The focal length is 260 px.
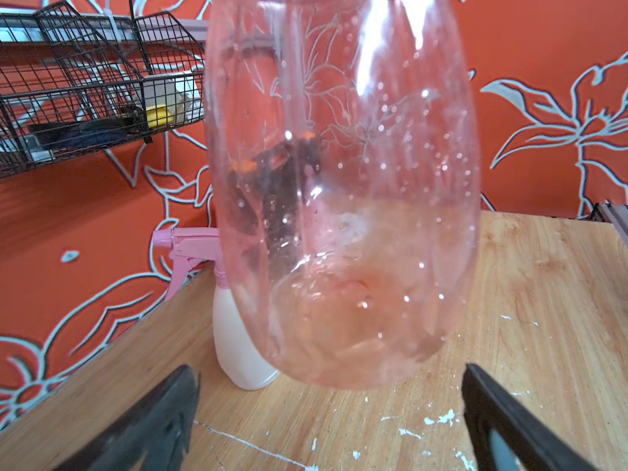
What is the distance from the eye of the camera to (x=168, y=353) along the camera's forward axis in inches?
15.47

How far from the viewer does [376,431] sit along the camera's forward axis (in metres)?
0.269

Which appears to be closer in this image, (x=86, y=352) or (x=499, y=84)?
(x=86, y=352)

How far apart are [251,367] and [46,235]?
1.072 ft

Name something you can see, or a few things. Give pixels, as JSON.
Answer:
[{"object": "transparent orange-pink spray bottle", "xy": [340, 204]}]

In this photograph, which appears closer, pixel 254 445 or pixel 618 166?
pixel 254 445

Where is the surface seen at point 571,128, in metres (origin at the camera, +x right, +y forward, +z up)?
(0.524, 0.494, 0.203)

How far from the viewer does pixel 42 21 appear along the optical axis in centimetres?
31.5

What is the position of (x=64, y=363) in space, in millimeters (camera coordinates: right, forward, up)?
(-357, 409, -172)

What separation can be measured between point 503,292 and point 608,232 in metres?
0.268

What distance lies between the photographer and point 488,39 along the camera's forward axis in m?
0.493

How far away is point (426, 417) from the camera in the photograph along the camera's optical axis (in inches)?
10.60

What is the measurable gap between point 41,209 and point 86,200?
4.9 centimetres

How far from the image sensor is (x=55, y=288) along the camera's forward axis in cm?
39.2

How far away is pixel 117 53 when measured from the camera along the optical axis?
1.231 ft

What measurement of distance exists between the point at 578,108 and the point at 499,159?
0.154m

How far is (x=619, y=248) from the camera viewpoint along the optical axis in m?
0.409

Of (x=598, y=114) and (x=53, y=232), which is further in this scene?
(x=598, y=114)
